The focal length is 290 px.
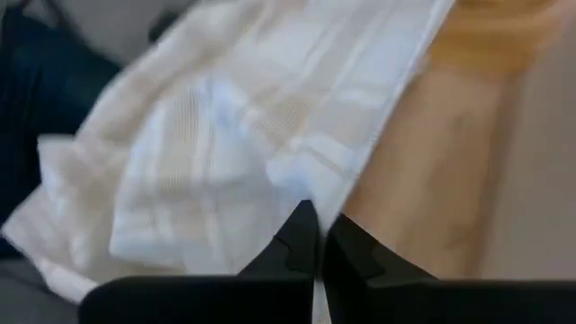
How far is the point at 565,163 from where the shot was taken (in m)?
0.278

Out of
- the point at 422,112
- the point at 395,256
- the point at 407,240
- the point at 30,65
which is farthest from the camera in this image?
the point at 30,65

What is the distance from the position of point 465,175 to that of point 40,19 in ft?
2.885

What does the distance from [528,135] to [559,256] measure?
4.68 inches

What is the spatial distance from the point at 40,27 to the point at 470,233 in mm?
864

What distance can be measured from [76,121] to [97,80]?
0.324 ft

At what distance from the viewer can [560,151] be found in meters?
0.284

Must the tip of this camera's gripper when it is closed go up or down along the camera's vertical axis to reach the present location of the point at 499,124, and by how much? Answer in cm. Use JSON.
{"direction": "up", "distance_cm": 6.0}

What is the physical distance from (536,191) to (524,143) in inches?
2.02

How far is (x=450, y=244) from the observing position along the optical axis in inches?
9.96

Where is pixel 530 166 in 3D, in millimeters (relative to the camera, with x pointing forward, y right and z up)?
(280, 236, -3)

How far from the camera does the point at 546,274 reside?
239 mm

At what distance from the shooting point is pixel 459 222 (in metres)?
0.260

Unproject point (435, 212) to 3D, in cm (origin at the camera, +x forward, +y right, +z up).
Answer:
(26.5, 13.5, -4.5)

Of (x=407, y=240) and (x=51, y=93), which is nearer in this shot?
(x=407, y=240)

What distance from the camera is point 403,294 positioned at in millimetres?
43

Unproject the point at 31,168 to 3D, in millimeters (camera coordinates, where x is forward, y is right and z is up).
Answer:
(635, -565, -10)

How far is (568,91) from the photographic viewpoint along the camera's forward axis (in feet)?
1.020

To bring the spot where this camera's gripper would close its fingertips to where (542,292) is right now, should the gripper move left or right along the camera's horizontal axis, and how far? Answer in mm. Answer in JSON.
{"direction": "right", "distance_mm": 20}

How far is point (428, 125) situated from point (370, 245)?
0.271 metres

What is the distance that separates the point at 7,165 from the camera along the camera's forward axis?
0.584 meters

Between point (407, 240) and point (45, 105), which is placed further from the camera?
point (45, 105)

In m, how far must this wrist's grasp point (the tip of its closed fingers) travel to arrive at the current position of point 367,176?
0.183

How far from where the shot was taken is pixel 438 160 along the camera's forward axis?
0.286 meters

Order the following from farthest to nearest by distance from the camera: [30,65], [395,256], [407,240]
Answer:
[30,65] > [407,240] > [395,256]

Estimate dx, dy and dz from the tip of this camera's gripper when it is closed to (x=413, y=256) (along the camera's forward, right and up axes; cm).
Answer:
(14.0, 9.8, -6.2)

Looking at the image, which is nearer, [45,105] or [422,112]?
[422,112]
